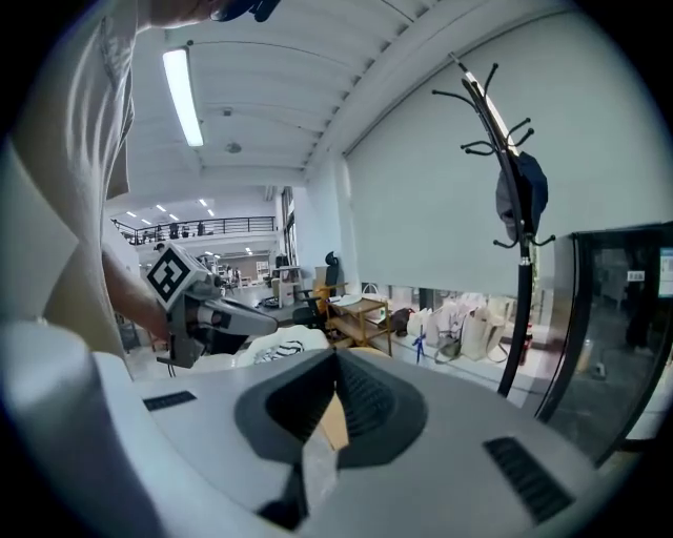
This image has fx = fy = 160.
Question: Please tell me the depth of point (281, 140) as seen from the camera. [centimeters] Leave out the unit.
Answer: 185.9

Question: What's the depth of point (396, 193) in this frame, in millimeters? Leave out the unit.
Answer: 1340

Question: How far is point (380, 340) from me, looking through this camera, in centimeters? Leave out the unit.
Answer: 128.7

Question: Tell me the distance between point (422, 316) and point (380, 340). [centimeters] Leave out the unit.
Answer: 41.8

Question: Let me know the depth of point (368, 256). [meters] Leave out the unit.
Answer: 1.845

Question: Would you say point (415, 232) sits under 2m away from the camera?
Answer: Yes

